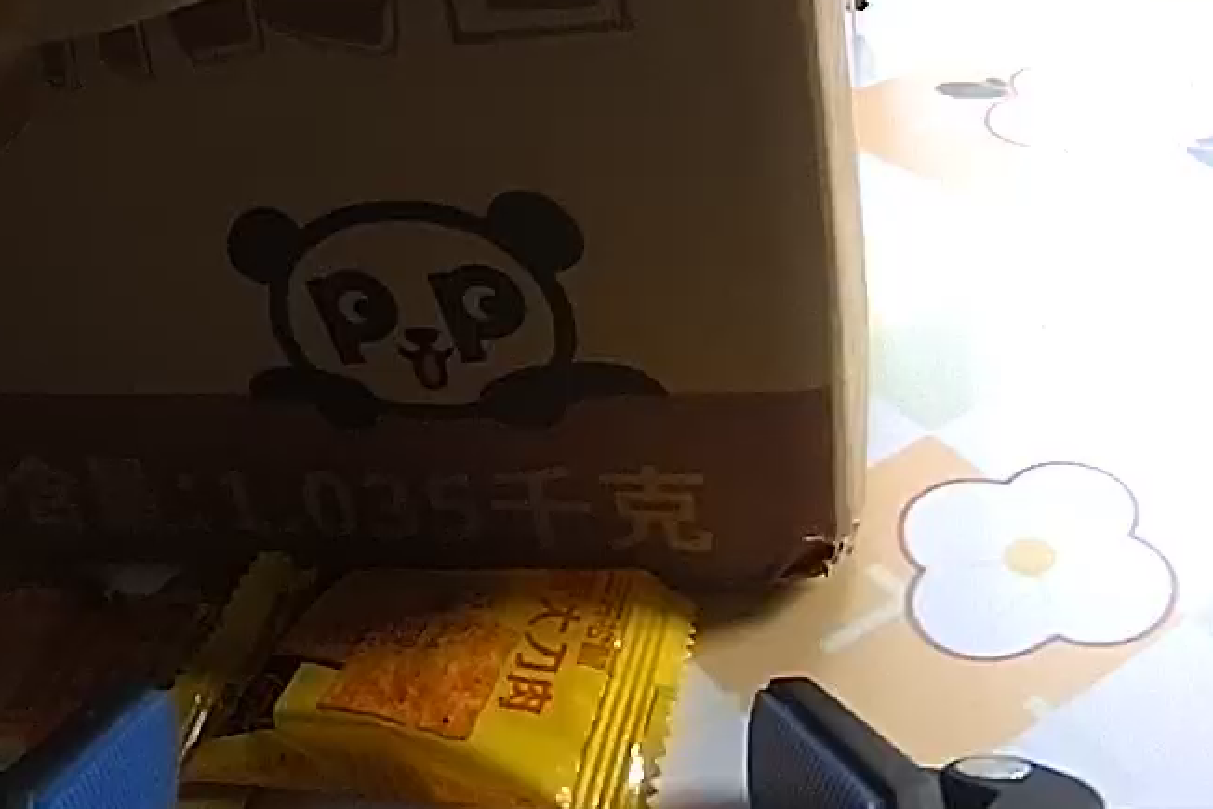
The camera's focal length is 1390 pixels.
**Question:** Looking at this picture, how long is the yellow snack packet at pixel (397, 683)? Report lengths in cm. Just the number.
**Answer:** 5.7

**Question:** please estimate depth for the yellow snack packet at pixel (397, 683)
Report lengths in cm. Just the number.
**Answer:** 17.4

